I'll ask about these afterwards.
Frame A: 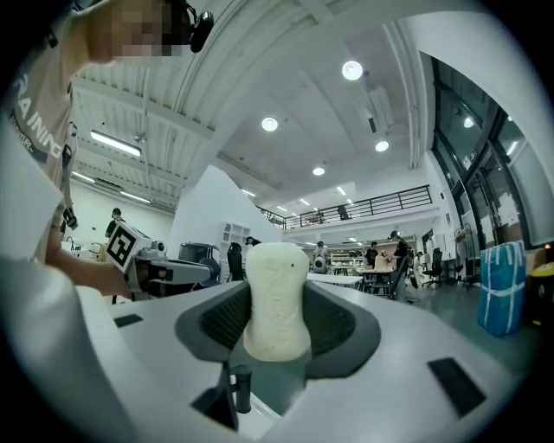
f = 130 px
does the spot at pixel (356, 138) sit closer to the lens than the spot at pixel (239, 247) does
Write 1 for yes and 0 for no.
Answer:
0
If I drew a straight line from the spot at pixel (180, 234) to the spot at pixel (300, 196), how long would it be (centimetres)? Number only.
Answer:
678
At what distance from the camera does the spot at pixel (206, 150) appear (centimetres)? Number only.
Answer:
171
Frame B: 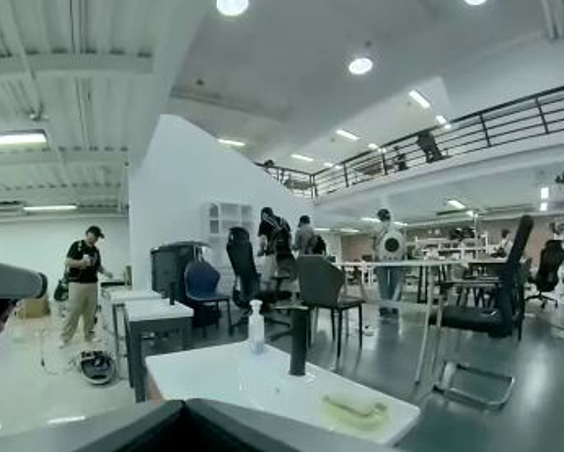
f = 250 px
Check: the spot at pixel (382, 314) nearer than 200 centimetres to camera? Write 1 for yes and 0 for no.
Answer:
0
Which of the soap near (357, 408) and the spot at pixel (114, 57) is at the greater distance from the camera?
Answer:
spot at pixel (114, 57)
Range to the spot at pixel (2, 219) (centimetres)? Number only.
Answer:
296
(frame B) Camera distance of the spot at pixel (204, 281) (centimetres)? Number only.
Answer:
265
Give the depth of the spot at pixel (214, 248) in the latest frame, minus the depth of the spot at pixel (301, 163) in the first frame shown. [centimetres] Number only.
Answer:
-235
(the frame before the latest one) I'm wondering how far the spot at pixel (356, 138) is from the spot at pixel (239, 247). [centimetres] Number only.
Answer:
616
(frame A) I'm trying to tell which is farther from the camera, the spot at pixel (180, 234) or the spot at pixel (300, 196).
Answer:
spot at pixel (300, 196)
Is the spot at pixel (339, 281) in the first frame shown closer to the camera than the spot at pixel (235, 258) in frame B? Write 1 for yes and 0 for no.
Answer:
1
